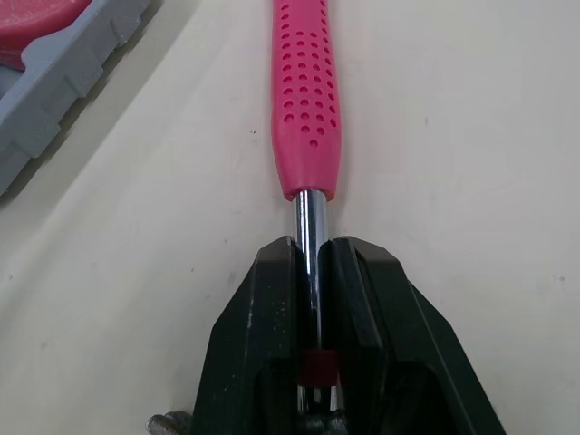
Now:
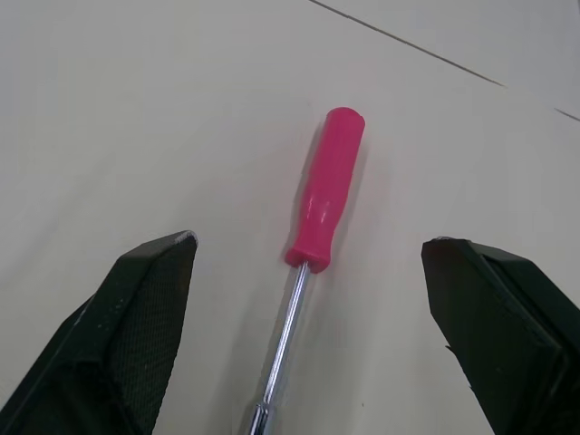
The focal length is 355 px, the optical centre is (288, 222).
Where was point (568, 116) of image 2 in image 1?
out of view
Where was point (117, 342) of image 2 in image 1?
on the gripper
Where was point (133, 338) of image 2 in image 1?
on the gripper
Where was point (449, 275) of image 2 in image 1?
on the gripper
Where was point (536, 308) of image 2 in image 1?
on the gripper
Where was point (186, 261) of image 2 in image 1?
on the gripper
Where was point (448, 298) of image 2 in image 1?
on the gripper
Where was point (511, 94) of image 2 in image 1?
out of view
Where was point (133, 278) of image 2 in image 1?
on the gripper
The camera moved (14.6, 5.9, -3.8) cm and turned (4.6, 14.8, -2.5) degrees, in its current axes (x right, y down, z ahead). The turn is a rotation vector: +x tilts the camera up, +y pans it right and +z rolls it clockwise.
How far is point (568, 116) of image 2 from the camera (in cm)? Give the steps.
In image 1: out of view, so can't triangulate
Depth ≈ 25.5 cm
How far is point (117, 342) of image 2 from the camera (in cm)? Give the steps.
In image 1: it moves with the camera, so can't triangulate
Depth ≈ 5.7 cm
